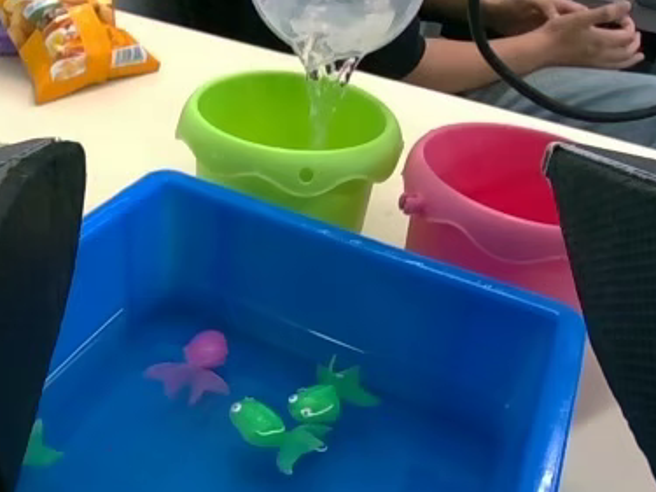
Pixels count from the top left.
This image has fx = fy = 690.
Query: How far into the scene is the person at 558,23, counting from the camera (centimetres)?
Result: around 91.6 centimetres
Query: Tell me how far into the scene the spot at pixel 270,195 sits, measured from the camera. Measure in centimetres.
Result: around 31.9 centimetres
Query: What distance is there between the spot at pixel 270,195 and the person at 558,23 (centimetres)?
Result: around 73.7 centimetres
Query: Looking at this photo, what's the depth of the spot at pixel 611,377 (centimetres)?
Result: around 8.6 centimetres
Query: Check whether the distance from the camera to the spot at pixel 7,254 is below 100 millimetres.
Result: yes
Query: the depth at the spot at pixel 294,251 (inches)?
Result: around 11.5 inches
